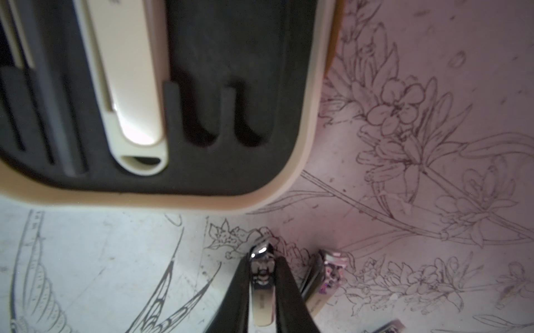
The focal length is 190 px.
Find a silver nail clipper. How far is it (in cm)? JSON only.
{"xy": [323, 280], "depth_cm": 9.4}
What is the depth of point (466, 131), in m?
0.082
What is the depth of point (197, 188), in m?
0.067
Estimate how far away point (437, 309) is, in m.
0.121
